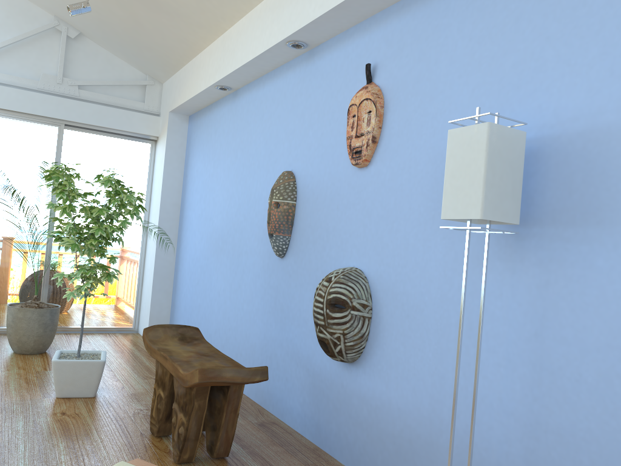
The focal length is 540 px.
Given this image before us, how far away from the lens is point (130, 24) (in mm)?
4526

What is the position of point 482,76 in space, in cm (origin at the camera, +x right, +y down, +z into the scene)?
(65, -59, 203)

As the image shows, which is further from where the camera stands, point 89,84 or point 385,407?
point 89,84

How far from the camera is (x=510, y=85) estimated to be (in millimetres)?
1908

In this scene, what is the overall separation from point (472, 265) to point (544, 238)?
311 millimetres

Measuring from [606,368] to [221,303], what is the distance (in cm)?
300

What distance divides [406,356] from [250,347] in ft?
5.15

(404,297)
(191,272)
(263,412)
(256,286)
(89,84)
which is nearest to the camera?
(404,297)

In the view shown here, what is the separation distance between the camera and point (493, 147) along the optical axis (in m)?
1.66

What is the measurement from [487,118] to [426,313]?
79cm

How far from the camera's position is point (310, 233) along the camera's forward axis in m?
3.03

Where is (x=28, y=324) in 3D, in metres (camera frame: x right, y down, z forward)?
(-2.15, 0.70, 4.09)

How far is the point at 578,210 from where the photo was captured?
1.64m

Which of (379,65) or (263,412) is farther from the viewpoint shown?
(263,412)

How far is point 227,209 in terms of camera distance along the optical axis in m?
4.18

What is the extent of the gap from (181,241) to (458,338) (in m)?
3.82

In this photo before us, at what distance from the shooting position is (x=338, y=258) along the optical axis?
276 centimetres

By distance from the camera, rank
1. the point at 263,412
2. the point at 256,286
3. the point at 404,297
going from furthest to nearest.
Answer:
the point at 256,286
the point at 263,412
the point at 404,297

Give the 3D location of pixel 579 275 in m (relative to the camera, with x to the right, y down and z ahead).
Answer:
(0.81, 0.13, 1.62)

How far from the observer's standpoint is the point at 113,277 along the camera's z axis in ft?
10.8

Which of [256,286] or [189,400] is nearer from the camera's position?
[189,400]

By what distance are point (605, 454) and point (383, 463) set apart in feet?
3.37

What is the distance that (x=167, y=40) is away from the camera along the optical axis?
14.9 ft
